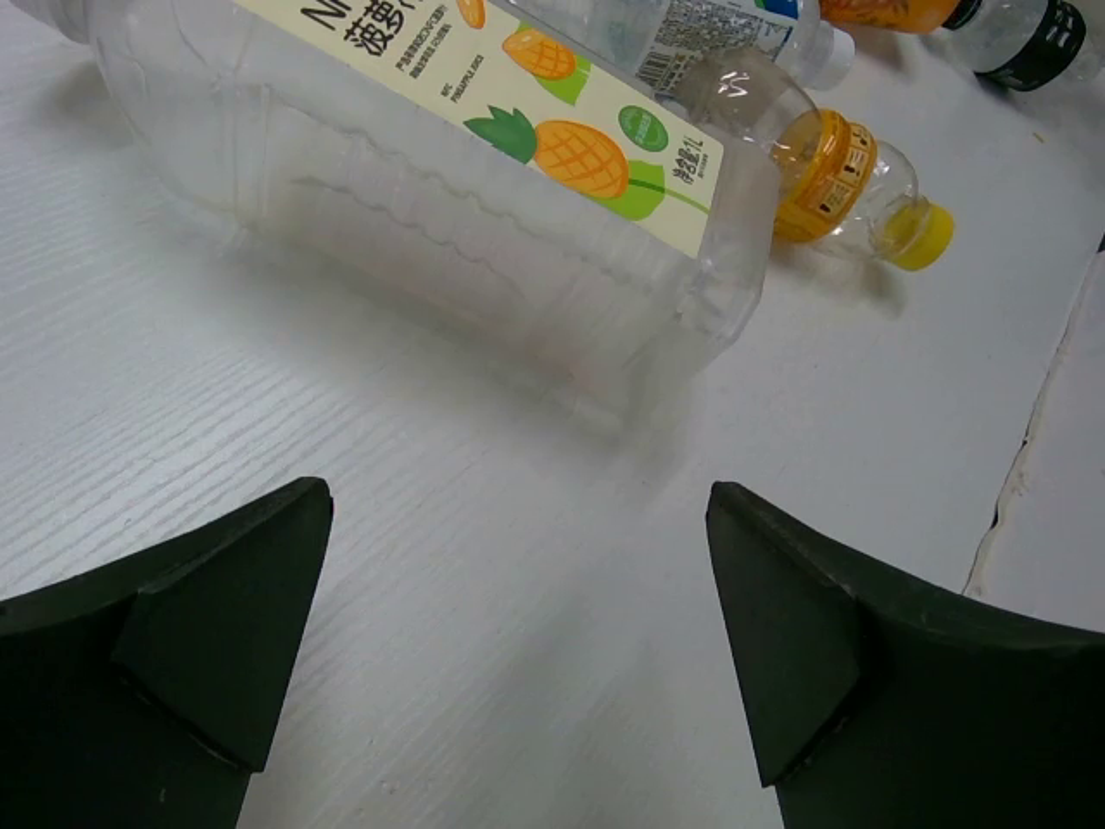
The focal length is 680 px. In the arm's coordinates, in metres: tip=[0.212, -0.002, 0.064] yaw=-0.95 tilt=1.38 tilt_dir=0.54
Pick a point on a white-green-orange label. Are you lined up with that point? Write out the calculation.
White-green-orange label: pixel (461, 59)
Where the gripper would land if lowered vertically: (441, 566)
Error right in the image ≈ -0.024 m (as if seen from straight overhead; perspective puts the point's pixel right of the landing spot)
Error up in the image ≈ 0.113 m
Image right, in the arm's axes = (cos(yaw), sin(yaw)) = (cos(-0.95), sin(-0.95)) = (0.582, -0.813)
Image up, in the arm's axes = (-sin(yaw), cos(yaw)) = (0.813, 0.582)
Move = error right × image right + error up × image up = -0.024 × (0.582, -0.813) + 0.113 × (0.813, 0.582) = (0.078, 0.085) m
Goal = tip + move = (0.212, -0.002) + (0.078, 0.085) = (0.290, 0.083) m
Length of the move = √(0.078² + 0.085²) = 0.115 m
Lined up (within 0.02 m)? 0.115 ≥ 0.02, so no
